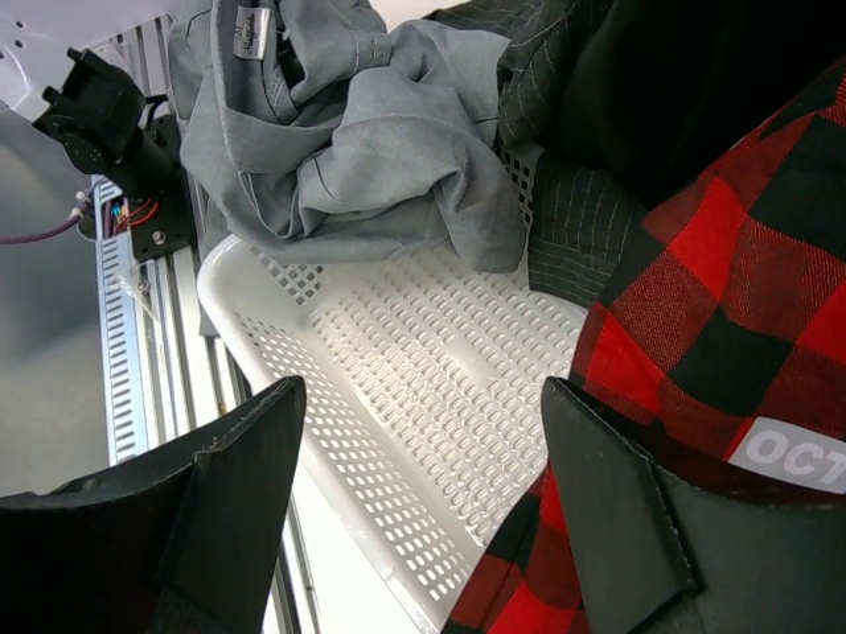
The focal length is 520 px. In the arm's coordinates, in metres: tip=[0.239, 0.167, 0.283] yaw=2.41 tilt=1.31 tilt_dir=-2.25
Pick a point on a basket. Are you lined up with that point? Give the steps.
Basket: at (424, 355)
Going straight down, the gripper lands at: (487, 495)
Error right in the picture ≈ -0.048 m
Error up in the picture ≈ 0.116 m
Picture right, in the arm's axes = (cos(yaw), sin(yaw)) = (cos(2.41), sin(2.41)) = (-0.744, 0.668)
Picture up, in the arm's axes = (-sin(yaw), cos(yaw)) = (-0.668, -0.744)
Move = error right · picture right + error up · picture up = -0.048 · (-0.744, 0.668) + 0.116 · (-0.668, -0.744) = (-0.042, -0.118) m
Target = tip + move = (0.239, 0.167) + (-0.042, -0.118) = (0.197, 0.049) m
Length of the move = √((-0.042)² + (-0.118)²) = 0.125 m
Lined up (within 0.02 m)? 0.125 ≥ 0.02, so no
